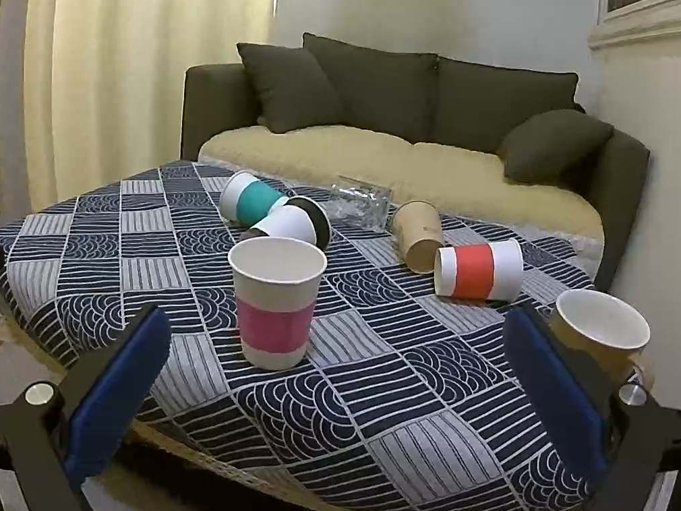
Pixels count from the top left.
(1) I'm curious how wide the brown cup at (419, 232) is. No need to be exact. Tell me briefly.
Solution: I'd put it at 2 inches.
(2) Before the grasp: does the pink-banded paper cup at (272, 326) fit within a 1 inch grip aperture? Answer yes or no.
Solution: no
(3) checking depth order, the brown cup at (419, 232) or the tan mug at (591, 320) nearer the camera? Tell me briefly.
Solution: Going with the tan mug.
